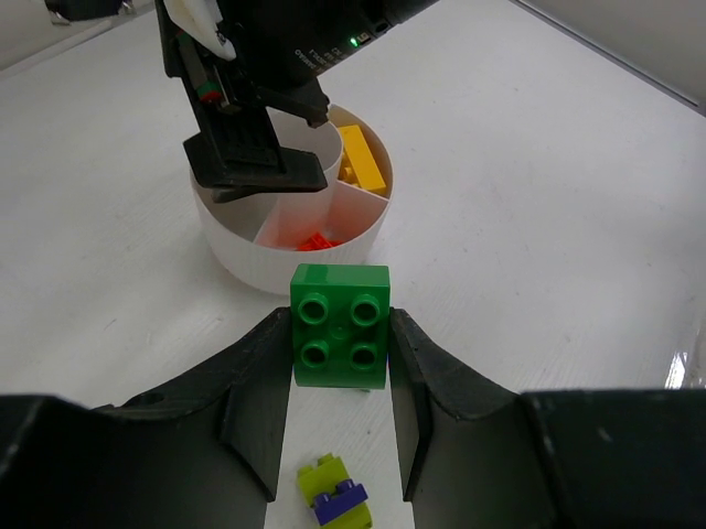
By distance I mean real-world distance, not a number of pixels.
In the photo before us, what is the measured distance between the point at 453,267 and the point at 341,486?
0.744 feet

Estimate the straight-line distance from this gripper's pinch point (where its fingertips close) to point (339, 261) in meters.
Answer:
0.152

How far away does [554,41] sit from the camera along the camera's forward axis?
0.623 meters

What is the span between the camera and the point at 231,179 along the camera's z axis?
7.00 inches

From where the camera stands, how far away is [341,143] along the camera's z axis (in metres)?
0.300

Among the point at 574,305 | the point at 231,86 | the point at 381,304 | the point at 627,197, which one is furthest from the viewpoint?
the point at 627,197

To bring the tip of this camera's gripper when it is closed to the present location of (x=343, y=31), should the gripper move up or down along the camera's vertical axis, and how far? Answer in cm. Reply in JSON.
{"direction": "up", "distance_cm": 11.8}

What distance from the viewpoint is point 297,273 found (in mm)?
144

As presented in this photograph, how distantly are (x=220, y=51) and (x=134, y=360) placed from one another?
0.804 ft

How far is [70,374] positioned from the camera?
31.0cm

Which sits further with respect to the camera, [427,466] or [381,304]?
[381,304]

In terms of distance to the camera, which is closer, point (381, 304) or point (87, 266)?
point (381, 304)

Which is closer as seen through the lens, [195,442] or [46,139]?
[195,442]

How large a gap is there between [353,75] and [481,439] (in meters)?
0.528

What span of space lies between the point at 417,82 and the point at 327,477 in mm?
452

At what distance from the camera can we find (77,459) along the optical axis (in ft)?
0.132

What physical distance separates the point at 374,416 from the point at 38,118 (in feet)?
1.360

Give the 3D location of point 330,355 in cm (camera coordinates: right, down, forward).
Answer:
(-0.8, 2.8, 14.2)

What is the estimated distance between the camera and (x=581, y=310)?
414 mm

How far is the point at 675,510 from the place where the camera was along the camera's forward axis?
29 mm

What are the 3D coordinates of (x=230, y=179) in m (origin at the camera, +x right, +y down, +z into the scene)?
(-0.052, -0.038, 0.177)

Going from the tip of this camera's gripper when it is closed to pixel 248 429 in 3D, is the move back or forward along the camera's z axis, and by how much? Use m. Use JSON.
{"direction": "back", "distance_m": 0.062}

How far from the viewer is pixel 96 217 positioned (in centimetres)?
37.0

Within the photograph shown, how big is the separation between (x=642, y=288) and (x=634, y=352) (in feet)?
0.252

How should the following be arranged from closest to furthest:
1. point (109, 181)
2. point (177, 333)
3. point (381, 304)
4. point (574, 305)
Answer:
point (381, 304) < point (177, 333) < point (109, 181) < point (574, 305)

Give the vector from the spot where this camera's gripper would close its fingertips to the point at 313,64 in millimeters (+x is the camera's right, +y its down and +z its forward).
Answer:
(-14, -111, 47)

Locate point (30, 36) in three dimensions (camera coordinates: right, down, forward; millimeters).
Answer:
(-336, -241, 441)
